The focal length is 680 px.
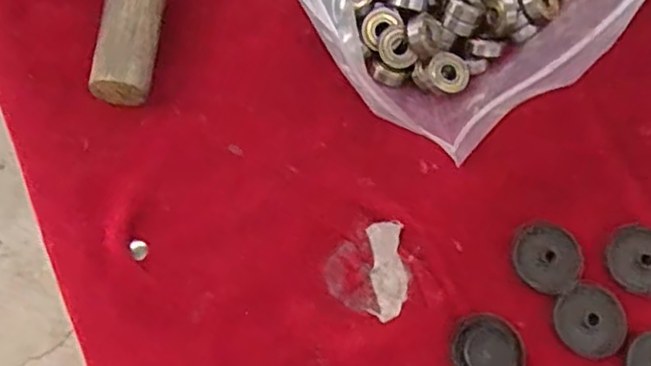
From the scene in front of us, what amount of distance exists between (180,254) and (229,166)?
50 millimetres

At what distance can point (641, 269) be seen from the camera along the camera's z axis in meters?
0.326

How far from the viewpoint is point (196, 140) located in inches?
13.62

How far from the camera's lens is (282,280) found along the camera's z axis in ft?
1.072

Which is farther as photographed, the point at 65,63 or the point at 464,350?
the point at 65,63

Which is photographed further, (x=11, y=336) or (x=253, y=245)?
(x=11, y=336)

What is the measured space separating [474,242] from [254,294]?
0.357 feet

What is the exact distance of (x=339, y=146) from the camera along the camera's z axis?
34.4cm

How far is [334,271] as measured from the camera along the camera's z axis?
0.326 meters

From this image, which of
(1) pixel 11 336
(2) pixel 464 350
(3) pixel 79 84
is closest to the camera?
(2) pixel 464 350

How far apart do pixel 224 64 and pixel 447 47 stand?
11.7cm

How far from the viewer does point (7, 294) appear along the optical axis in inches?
41.29

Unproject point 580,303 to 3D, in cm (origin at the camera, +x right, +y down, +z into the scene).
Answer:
(12.0, 5.7, 32.1)

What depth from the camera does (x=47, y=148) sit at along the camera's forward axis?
1.088 feet

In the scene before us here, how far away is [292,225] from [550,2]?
174 millimetres

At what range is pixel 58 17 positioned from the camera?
0.356 m

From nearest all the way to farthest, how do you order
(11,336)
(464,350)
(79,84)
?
(464,350) → (79,84) → (11,336)

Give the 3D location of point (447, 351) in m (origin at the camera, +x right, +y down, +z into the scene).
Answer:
(0.056, 0.078, 0.313)

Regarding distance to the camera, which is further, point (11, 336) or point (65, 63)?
point (11, 336)

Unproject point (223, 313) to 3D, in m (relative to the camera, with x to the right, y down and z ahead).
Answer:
(-0.048, 0.061, 0.319)

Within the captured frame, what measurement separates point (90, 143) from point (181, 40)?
0.245 feet

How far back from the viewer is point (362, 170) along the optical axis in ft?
1.118
